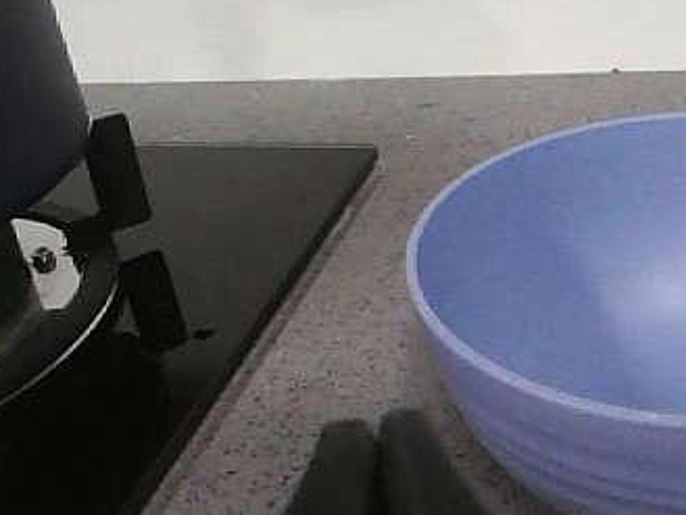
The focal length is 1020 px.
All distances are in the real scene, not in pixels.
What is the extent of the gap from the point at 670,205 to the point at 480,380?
136 millimetres

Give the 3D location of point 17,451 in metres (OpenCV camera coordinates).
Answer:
(-0.103, 0.061, 0.333)

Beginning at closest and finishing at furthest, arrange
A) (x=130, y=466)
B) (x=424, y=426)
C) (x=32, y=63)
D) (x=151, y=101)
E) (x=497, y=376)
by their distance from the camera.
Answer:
1. (x=424, y=426)
2. (x=497, y=376)
3. (x=130, y=466)
4. (x=32, y=63)
5. (x=151, y=101)

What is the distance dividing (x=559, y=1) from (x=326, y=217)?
0.676ft

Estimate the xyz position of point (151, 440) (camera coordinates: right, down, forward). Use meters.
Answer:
(-0.060, 0.057, 0.326)

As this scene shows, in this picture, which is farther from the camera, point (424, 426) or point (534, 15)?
point (534, 15)

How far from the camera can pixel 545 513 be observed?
0.28 m

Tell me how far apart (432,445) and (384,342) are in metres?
0.26

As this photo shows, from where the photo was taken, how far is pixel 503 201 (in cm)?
31.3

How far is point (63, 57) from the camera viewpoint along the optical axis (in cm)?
36.7

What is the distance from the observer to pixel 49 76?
351mm

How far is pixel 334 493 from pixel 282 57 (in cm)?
53.3

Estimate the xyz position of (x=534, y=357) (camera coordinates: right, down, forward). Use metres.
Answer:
(0.061, 0.032, 0.323)

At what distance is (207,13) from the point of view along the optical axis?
60.4 cm

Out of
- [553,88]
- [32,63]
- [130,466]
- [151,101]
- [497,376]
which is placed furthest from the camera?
[151,101]

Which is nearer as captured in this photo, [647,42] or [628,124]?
[628,124]

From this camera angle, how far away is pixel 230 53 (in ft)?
2.02

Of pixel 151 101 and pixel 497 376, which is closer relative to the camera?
pixel 497 376

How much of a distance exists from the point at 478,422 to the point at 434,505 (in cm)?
15.0

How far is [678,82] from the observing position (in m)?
0.51

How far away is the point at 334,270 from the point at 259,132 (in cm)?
15.6

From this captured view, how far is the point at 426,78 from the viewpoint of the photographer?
0.57 m

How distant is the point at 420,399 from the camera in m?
0.33
